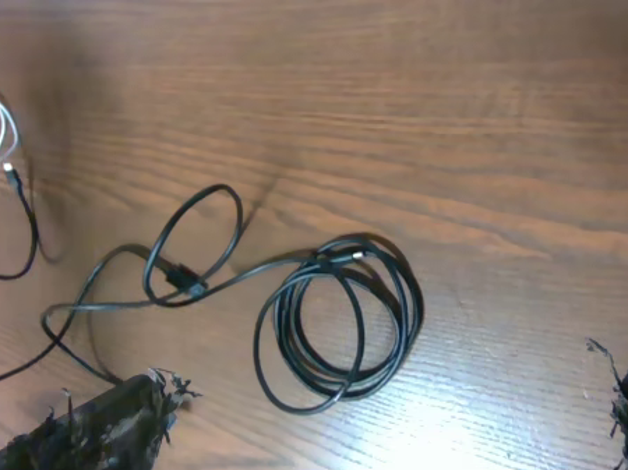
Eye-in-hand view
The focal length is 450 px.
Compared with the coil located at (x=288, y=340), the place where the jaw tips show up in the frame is lower.
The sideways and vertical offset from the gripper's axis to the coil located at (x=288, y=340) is 7.3cm to the left and 13.9cm down.
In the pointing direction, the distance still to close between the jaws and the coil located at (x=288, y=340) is 21.7cm.
